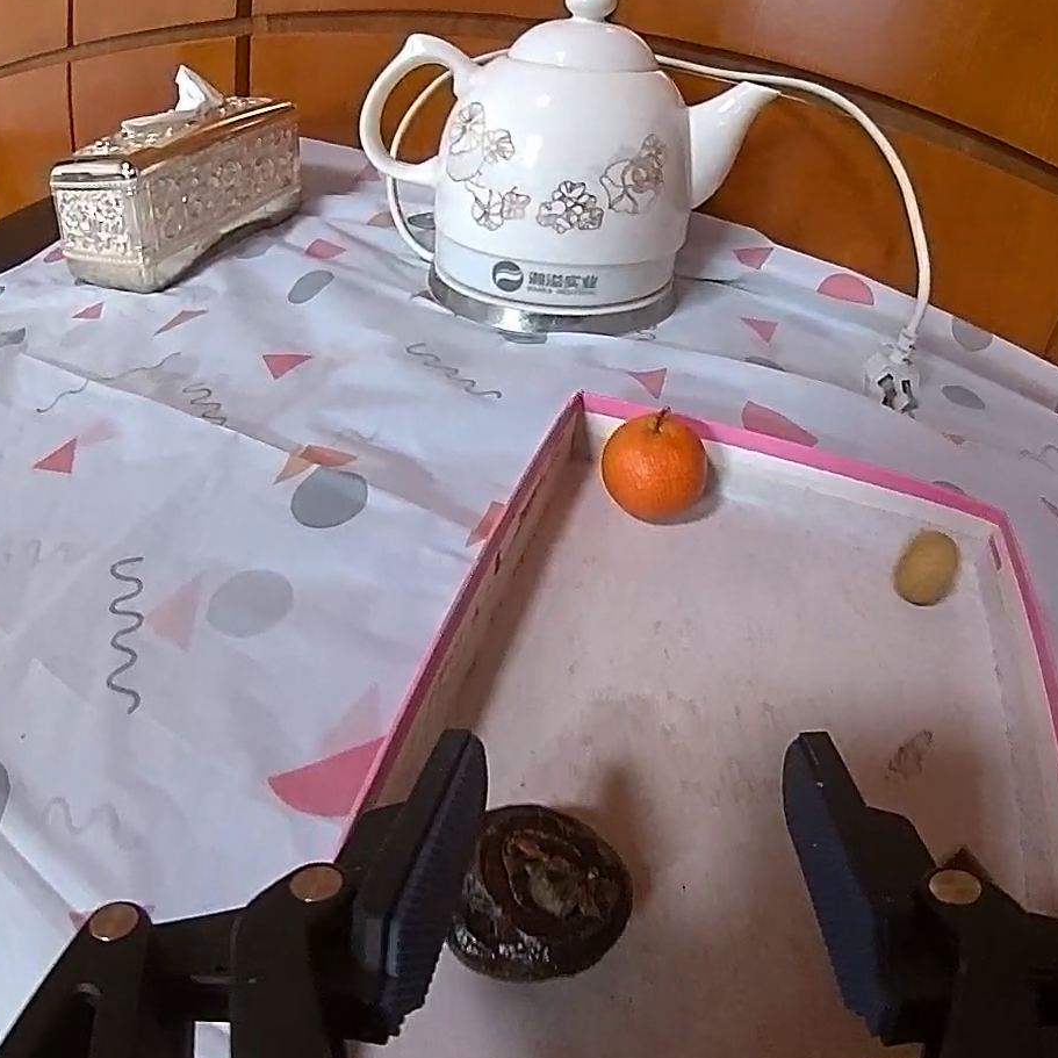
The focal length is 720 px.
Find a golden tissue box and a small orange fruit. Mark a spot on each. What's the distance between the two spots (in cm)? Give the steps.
Golden tissue box: at (208, 168), depth ≈ 35.9 cm
Small orange fruit: at (653, 467), depth ≈ 24.8 cm
Difference in the image plane ≈ 36.4 cm
Depth difference = 35.9 - 24.8 = 11.1 cm
Total distance = √(difference in the image plane² + depth difference²) = √(36.4² + 11.1²) = 38.1 cm
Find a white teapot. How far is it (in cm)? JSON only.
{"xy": [569, 168], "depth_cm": 31.3}
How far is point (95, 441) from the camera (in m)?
0.256
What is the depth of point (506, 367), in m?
0.335
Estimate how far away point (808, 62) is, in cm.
38.0
